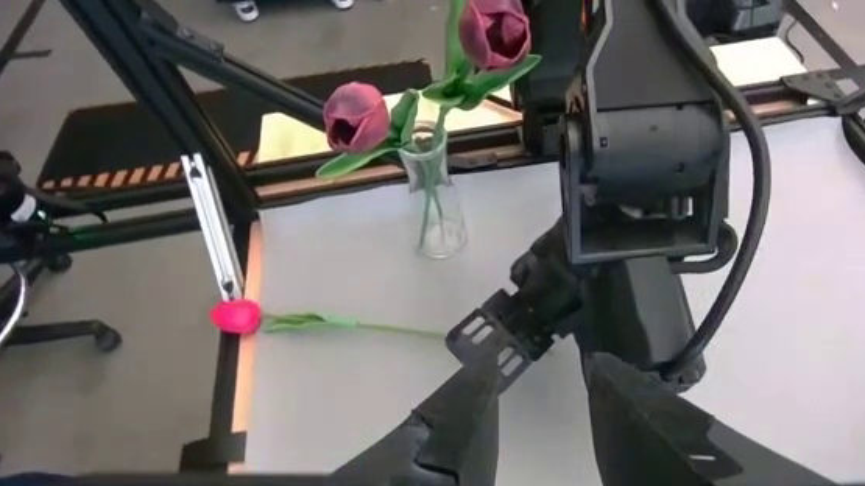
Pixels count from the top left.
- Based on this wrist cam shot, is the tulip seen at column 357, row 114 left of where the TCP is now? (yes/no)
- yes
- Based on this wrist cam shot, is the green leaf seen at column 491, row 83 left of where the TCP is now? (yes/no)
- yes
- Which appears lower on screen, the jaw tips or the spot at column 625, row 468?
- The spot at column 625, row 468 is lower in the image.
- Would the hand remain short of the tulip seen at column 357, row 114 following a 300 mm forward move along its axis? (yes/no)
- no
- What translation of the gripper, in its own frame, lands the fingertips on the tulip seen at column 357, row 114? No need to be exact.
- It's 79 mm left, 47 mm up and 161 mm forward.
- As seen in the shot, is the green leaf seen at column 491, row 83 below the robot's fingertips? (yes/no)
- No.
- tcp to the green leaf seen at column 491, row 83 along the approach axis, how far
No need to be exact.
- About 230 mm.
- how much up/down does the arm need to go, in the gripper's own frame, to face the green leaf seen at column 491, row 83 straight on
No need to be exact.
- Moving 62 mm up aligns it.
